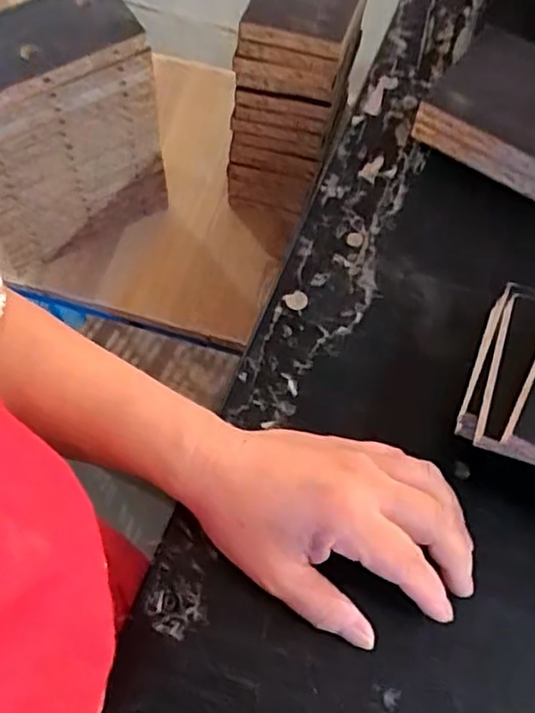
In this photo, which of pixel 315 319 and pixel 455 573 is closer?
pixel 455 573

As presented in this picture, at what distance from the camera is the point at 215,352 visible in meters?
0.72

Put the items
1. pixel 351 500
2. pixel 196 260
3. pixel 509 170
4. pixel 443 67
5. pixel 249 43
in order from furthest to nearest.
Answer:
pixel 196 260, pixel 249 43, pixel 443 67, pixel 509 170, pixel 351 500

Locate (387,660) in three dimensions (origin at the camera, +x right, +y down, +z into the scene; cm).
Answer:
(6.1, 15.4, 34.0)

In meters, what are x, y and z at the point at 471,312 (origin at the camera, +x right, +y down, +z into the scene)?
(0.126, -0.027, 0.440)

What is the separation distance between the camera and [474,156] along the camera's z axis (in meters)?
0.48

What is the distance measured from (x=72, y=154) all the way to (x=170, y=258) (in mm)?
168

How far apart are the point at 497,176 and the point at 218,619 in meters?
0.34

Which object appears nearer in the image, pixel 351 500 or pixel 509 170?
pixel 351 500

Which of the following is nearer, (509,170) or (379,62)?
(509,170)

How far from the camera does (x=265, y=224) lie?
2.549 feet

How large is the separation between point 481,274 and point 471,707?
257 mm

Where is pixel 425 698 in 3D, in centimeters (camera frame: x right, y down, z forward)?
(7.9, 17.1, 33.5)

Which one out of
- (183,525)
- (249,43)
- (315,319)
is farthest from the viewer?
(249,43)

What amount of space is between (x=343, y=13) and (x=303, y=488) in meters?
0.43

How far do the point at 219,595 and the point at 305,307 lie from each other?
0.18m

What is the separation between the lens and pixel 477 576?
36.4 centimetres

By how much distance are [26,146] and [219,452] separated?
39.1 cm

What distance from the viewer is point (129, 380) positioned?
361mm

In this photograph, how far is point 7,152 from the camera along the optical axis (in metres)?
0.58

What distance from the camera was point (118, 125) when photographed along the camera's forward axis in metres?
0.64

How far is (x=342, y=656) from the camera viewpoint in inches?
13.35

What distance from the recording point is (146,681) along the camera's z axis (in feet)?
1.08
